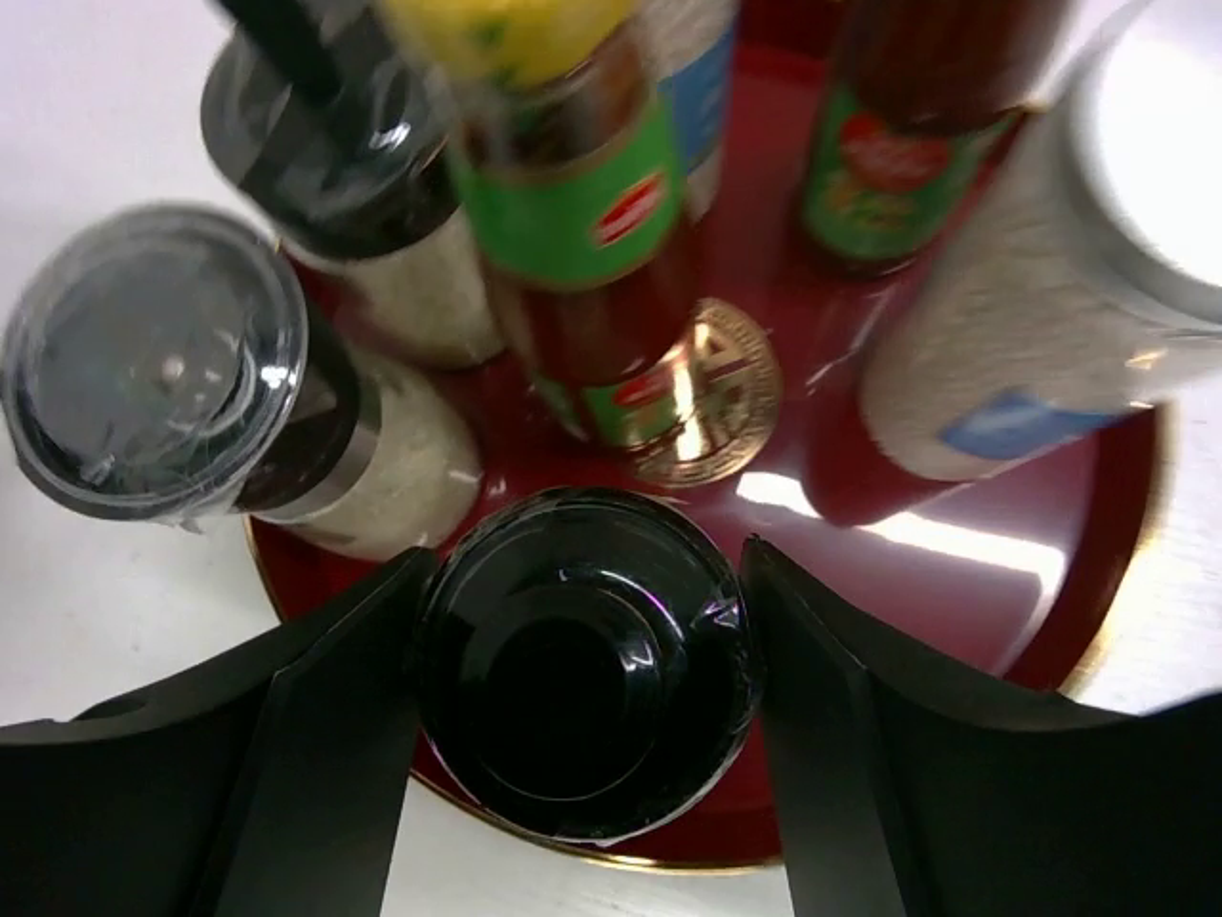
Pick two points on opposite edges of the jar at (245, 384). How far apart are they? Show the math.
Physical span ≈ 5.2 cm
Edges: (226, 512), (267, 244)
Apparent span = √((267 - 226)² + (512 - 244)²) = 271 px
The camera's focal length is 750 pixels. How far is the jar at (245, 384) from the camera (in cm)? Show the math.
Distance = focal length × physical span / apparent span = 750 × 5.2 / 271 = 14.4 cm
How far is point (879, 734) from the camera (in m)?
0.073
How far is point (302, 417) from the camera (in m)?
0.145
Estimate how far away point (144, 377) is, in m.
0.138
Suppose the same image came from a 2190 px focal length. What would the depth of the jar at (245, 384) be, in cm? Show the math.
Distance = focal length × physical span / apparent span = 2190 × 5.2 / 271 = 42.0 cm
